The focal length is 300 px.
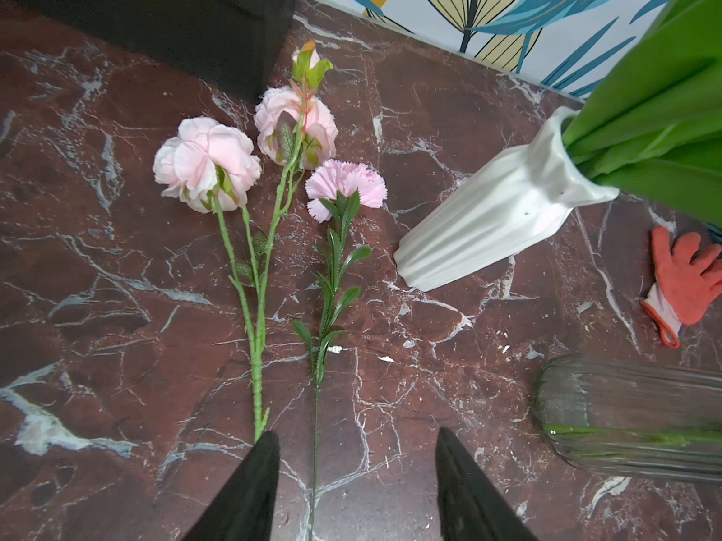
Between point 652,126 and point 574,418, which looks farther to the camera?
point 574,418

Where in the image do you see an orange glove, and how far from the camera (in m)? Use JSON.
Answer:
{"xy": [683, 281], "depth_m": 0.471}

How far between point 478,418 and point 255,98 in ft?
1.227

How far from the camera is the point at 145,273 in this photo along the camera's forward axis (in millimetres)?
237

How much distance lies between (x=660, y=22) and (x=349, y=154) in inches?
10.25

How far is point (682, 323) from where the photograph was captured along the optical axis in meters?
0.448

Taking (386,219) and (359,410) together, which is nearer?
(359,410)

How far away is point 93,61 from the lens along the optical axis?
267 mm

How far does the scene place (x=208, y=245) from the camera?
10.20 inches

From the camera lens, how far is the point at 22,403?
7.65 inches

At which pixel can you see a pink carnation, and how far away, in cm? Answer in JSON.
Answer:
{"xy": [346, 187], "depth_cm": 26.4}

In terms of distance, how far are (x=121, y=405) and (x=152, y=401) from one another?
0.019 meters

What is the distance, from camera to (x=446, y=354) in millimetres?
310

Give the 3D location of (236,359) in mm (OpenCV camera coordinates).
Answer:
(-101, 68, 243)

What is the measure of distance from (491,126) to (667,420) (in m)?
0.361

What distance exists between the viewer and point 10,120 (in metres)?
0.234

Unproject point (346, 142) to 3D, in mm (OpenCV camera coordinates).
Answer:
(-17, -134, 338)

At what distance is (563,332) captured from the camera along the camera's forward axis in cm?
37.3

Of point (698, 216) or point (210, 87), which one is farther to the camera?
point (210, 87)
